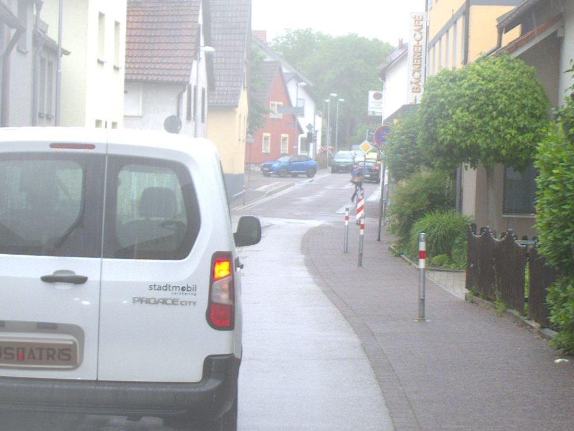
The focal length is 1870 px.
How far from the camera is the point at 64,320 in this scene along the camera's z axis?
31.2ft

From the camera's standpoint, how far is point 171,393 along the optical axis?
376 inches

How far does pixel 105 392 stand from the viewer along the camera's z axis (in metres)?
9.50

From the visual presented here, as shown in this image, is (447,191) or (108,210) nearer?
(108,210)

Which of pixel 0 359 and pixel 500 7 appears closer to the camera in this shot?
pixel 0 359

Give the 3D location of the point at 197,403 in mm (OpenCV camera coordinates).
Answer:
(-450, 940, 9439)

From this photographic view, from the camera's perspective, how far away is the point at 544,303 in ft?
64.6

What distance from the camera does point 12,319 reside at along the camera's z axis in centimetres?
950

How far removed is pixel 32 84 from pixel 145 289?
94.0 ft

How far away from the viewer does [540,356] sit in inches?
653

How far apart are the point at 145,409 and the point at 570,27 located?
27.2 meters

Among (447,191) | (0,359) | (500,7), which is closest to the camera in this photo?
(0,359)

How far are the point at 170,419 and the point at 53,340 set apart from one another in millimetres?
715

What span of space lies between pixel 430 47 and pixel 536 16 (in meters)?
28.3

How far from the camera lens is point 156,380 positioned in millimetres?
9558

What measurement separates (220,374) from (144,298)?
548mm

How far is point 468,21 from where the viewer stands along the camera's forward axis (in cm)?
5469

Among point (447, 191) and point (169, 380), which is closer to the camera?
point (169, 380)

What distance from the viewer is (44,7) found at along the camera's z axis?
129 feet

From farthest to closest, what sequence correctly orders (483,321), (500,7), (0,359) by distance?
(500,7), (483,321), (0,359)

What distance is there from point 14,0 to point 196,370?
933 inches

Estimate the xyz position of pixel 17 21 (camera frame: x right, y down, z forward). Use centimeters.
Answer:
(-522, -374, 3612)

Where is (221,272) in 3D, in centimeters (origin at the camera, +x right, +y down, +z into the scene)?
(-33, 29, 962)
